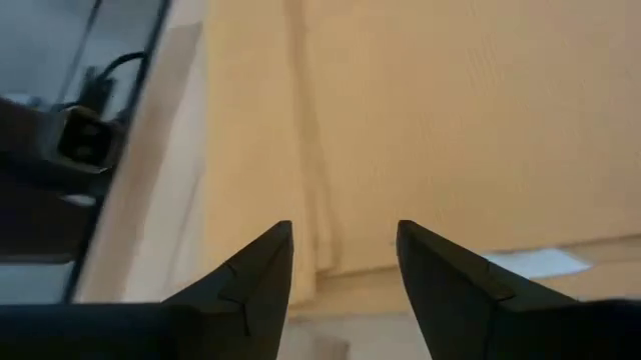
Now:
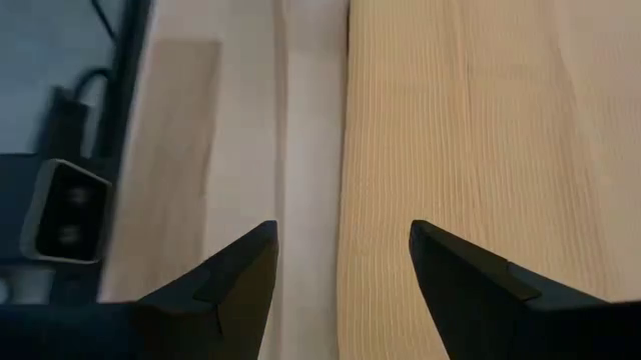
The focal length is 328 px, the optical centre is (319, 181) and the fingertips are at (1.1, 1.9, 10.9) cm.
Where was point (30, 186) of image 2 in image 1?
[54, 119]
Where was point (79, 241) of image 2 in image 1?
[91, 155]
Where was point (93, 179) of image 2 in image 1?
[103, 121]
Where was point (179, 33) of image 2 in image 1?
[182, 20]
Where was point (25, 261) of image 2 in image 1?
[47, 168]
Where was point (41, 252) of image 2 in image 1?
[60, 156]
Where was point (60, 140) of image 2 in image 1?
[84, 97]
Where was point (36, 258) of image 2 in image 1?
[55, 162]
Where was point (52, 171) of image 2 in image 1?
[69, 113]
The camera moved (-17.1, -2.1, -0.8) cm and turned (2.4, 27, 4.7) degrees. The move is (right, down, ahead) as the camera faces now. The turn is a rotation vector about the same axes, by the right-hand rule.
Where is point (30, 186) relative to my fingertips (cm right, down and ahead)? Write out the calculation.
Match in image 1: (54, 119)
Lens distortion: small
Corrected for the turn = (54, 119) rotated by (-2.4, -27, -4.7) degrees = (-419, 136)
Shift in x = -419 - 30 = -449 px
Pixels from centre = -419 - 319 = -738 px
Depth = (focal length × move right - pixels from centre × move ahead) / shift = (328 × (-17.1) - (-738) × (-0.8)) / (-449) = (-5608.8 - 590.4) / (-449) = -6199.2 / (-449) = 13.8 cm
Right of the camera ≈ -12.4 cm
Down from the camera ≈ 0.2 cm
From the fingertips = (right, down, depth) - fingertips = (-12.4, 0.2, 13.8) - (1.1, 1.9, 10.9) = (-13.5, -1.7, 2.9) cm
If I closed now, would that point be between the fingertips? no
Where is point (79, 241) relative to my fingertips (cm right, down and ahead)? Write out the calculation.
Match in image 1: (91, 155)
Lens distortion: small
Corrected for the turn = (91, 155) rotated by (-2.4, -27, -4.7) degrees = (-294, 197)
Shift in x = -294 - 79 = -373 px
Pixels from centre = -294 - 319 = -613 px
Depth = (focal length × move right - pixels from centre × move ahead) / shift = (328 × (-17.1) - (-613) × (-0.8)) / (-373) = (-5608.8 - 490.4) / (-373) = -6099.2 / (-373) = 16.4 cm
Right of the camera ≈ -12.2 cm
Down from the camera ≈ 3.1 cm
From the fingertips = (right, down, depth) - fingertips = (-12.2, 3.1, 16.4) - (1.1, 1.9, 10.9) = (-13.3, 1.2, 5.5) cm
If I closed now, would that point be between the fingertips? no
